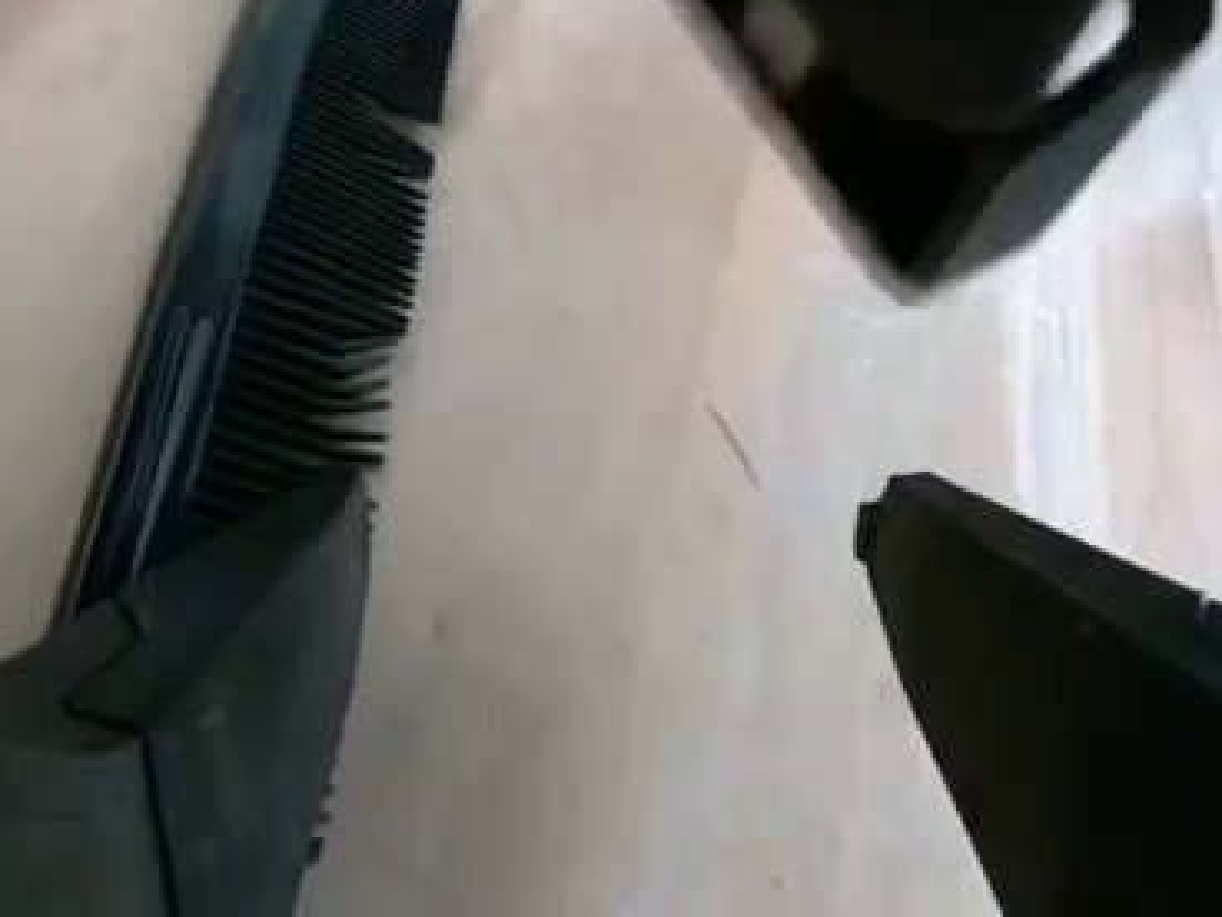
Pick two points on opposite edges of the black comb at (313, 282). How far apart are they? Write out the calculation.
Actual span ≈ 2.6 cm
Opposite edges: (168, 241), (408, 309)
Apparent span = sqrt((408 - 168)^2 + (309 - 241)^2) = 249 px
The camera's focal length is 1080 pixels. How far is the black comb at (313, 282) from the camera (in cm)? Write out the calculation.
Distance = focal length * actual span / apparent span = 1080 * 2.6 / 249 = 11.3 cm
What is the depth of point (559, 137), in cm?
14.3
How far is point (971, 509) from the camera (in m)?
0.092
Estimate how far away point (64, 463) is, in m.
0.095
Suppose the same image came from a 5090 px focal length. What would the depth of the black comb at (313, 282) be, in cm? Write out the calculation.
Distance = focal length * actual span / apparent span = 5090 * 2.6 / 249 = 53.1 cm
